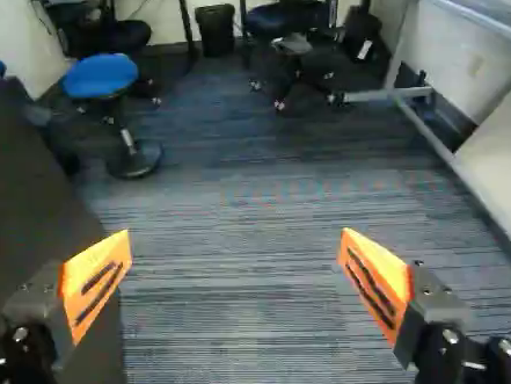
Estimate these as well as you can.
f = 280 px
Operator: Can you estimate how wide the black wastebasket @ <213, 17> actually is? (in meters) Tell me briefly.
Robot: About 0.30 m, judging by the image.
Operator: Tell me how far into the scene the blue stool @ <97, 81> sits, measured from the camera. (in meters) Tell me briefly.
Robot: I'd say 1.15 m.
